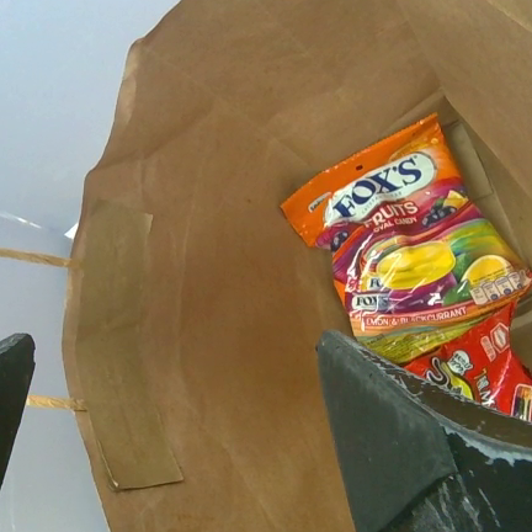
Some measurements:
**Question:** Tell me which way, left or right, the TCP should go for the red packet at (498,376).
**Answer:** right

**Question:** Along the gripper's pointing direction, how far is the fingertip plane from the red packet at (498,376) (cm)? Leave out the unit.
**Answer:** 6.0

